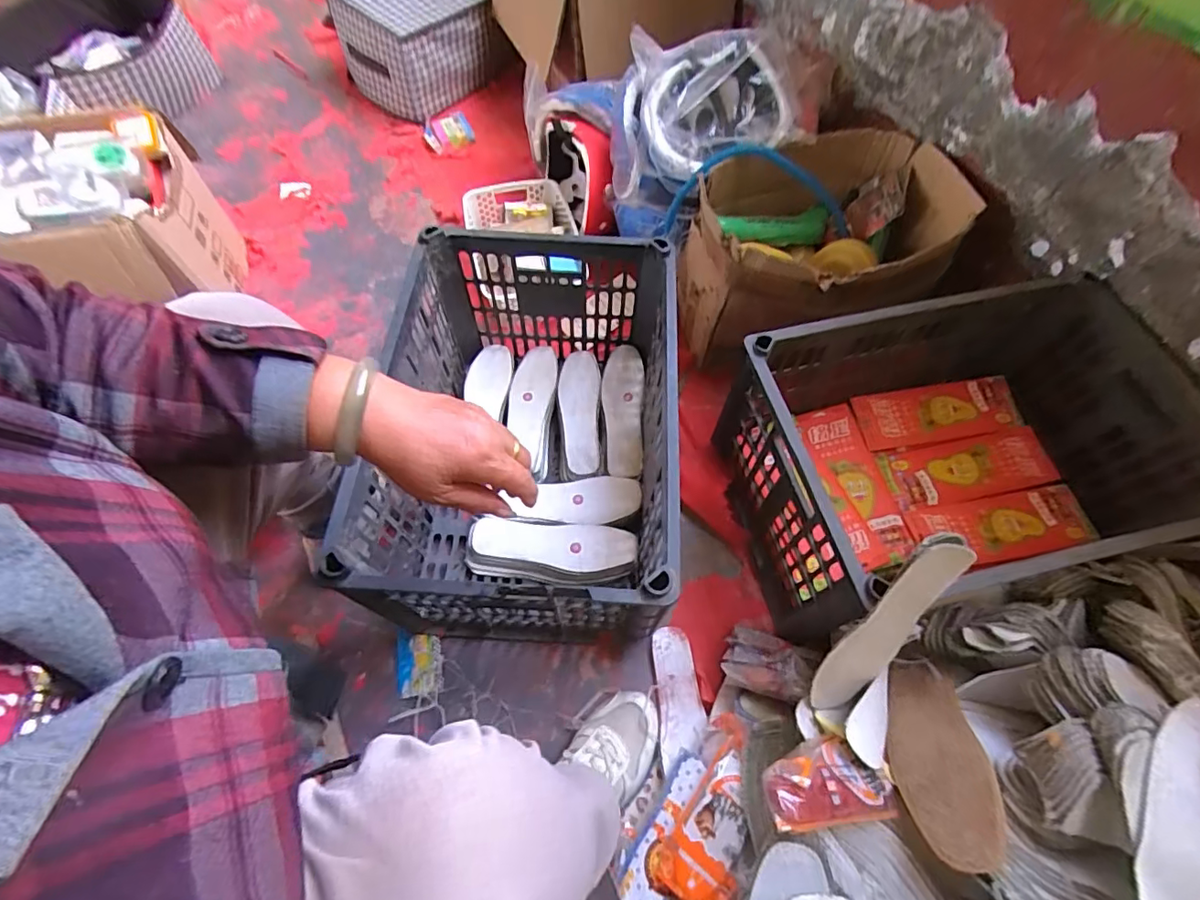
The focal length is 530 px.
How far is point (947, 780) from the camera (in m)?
0.50
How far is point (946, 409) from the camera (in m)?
0.79
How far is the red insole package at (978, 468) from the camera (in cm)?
77.1
